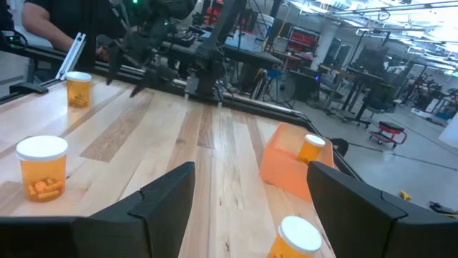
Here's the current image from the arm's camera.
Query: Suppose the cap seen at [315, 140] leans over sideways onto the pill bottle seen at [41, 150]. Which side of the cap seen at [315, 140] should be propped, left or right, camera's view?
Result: Left
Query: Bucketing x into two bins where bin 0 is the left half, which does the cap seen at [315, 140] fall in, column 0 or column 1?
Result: Column 1
